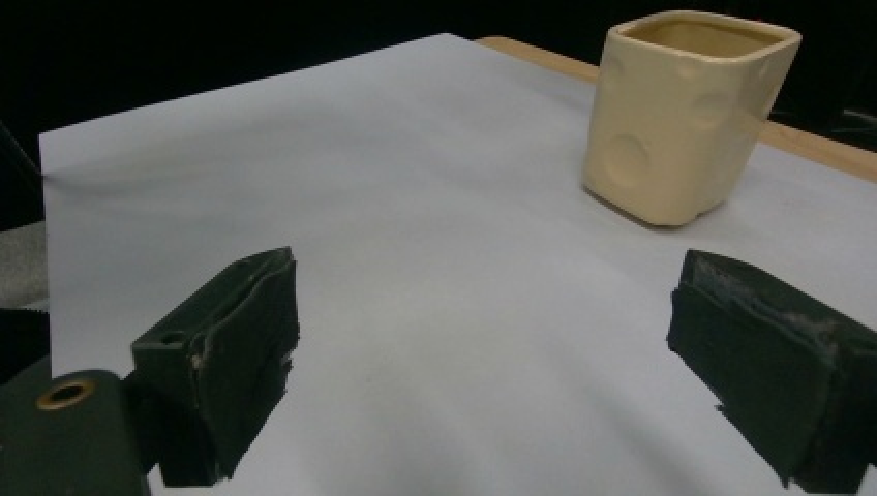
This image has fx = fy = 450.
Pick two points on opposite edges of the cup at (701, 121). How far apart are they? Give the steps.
Physical span ≈ 9.9 cm
Endpoints: (594, 99), (760, 134)
Span in the image = √((760 − 594)² + (134 − 99)²) = 170 px
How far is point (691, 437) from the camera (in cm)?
18.6
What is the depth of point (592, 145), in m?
0.30
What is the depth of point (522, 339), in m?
0.23
